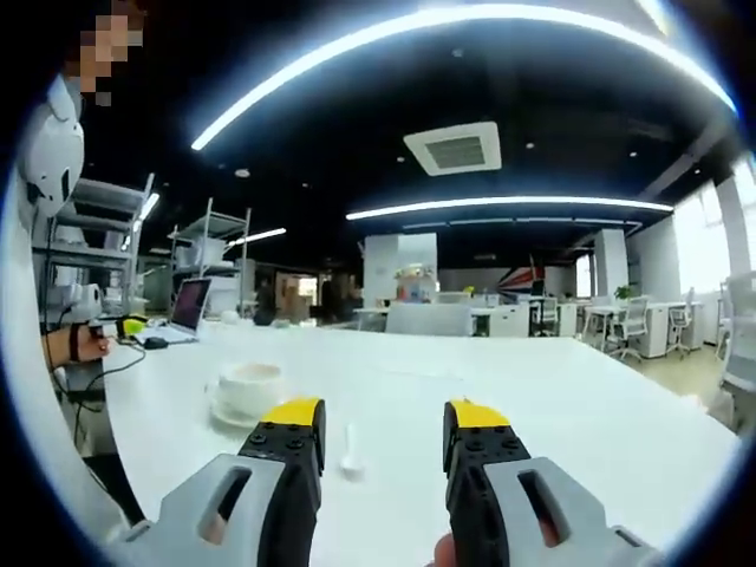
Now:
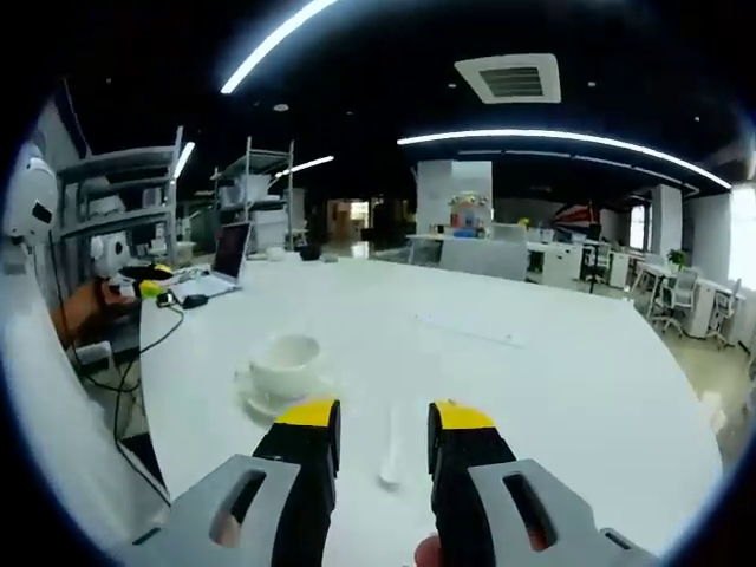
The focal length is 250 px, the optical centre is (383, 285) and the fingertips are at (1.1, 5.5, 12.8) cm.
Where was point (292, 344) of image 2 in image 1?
[256, 367]
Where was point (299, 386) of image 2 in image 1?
[264, 402]
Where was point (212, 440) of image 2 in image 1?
[177, 449]
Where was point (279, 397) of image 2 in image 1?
[244, 412]
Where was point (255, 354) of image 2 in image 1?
[224, 372]
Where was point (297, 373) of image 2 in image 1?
[263, 387]
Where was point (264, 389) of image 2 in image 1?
[230, 403]
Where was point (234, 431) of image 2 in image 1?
[200, 442]
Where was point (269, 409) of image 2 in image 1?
[237, 420]
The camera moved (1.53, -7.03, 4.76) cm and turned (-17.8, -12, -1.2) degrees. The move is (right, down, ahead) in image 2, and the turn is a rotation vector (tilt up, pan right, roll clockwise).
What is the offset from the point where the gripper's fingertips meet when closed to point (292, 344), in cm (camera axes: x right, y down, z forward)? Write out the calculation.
In image 1: (256, 367)
Lens distortion: too large to triangulate
Depth by eye ≈ 34.2 cm
Right of the camera ≈ -13.4 cm
Down from the camera ≈ 8.6 cm
From the fingertips = (right, down, depth) − fingertips = (-13.4, 8.6, 34.2) − (1.1, 5.5, 12.8) = (-14.5, 3.1, 21.4) cm
Between the fingers? no
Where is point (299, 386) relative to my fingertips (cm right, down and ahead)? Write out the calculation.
In image 1: (264, 402)
Lens distortion: too large to triangulate
Depth by eye ≈ 27.3 cm
Right of the camera ≈ -10.2 cm
Down from the camera ≈ 12.3 cm
From the fingertips = (right, down, depth) − fingertips = (-10.2, 12.3, 27.3) − (1.1, 5.5, 12.8) = (-11.3, 6.8, 14.5) cm
Between the fingers? no
